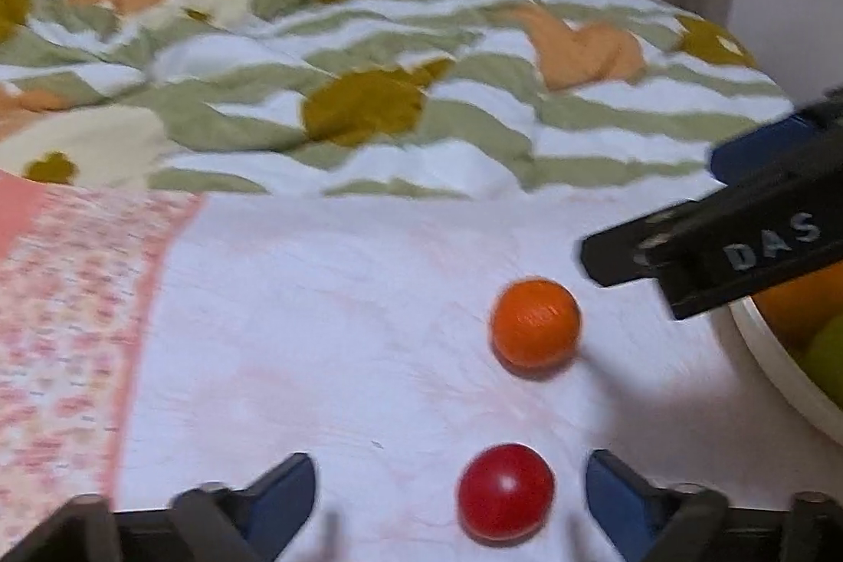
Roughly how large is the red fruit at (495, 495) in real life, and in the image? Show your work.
True size ≈ 3.3 cm
Edge pixels: (456, 495), (555, 495)
Apparent size = 555 - 456 = 99 px
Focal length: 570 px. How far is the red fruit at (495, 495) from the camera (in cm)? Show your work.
Distance from the camera = focal length · true size / apparent size = 570 · 3.3 / 99 = 19.0 cm
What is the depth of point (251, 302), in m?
0.239
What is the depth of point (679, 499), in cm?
10.4
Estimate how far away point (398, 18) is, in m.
0.798
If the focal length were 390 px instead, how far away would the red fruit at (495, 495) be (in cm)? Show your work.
Distance from the camera = focal length · true size / apparent size = 390 · 3.3 / 99 = 13.0 cm
